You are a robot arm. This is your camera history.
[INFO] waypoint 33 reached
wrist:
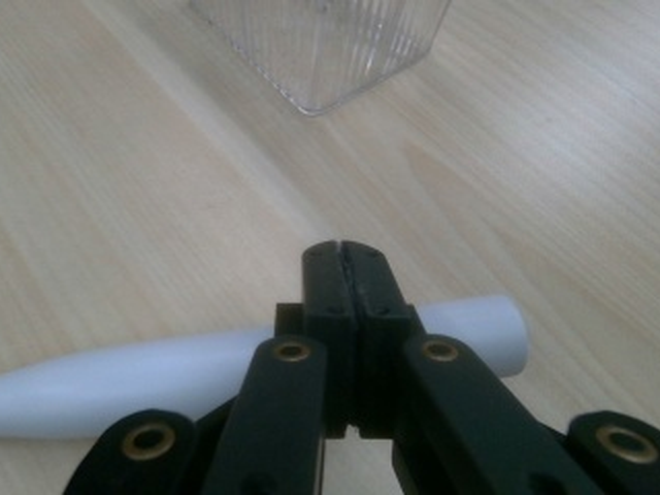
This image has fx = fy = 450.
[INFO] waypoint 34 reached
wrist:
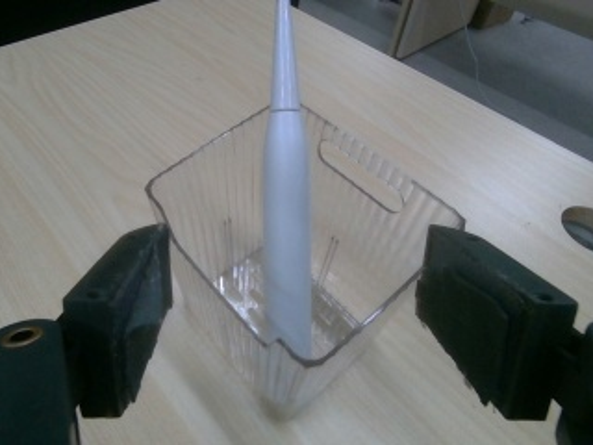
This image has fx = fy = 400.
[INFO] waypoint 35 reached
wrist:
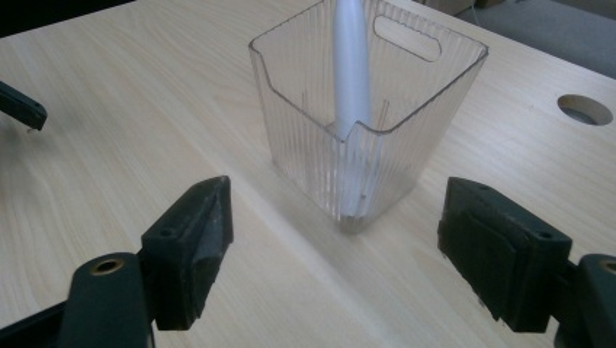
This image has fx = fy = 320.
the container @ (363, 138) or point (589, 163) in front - The container @ (363, 138).
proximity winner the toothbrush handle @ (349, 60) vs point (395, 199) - The toothbrush handle @ (349, 60).
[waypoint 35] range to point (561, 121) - 12.3 inches.
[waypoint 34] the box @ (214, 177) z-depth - 8.2 inches.
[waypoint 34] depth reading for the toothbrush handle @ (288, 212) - 7.5 inches.
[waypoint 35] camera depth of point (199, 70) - 14.0 inches.
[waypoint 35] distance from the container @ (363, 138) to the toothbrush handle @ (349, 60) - 3.0 inches.
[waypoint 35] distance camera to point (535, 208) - 9.6 inches.
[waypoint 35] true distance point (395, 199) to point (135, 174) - 8.3 inches.
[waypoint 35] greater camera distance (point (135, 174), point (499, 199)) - Point (135, 174).
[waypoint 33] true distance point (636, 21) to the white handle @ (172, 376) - 11.8 inches.
